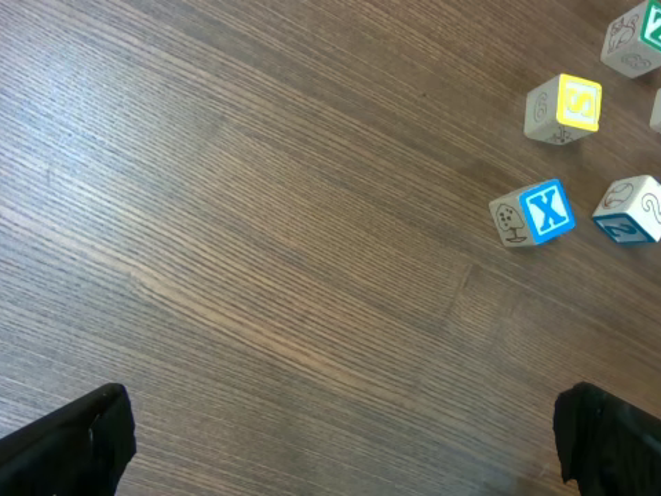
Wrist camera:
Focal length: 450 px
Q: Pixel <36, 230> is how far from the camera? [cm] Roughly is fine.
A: Somewhere near 22 cm.
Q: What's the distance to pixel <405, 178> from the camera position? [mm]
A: Pixel <405, 178> sits about 261 mm away.
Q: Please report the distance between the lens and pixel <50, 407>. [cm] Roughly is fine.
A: Looks like 22 cm.
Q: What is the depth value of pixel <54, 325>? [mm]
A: Somewhere near 219 mm.
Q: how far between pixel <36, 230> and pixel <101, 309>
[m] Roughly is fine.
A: About 0.05 m apart.
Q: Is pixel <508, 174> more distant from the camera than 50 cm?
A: No
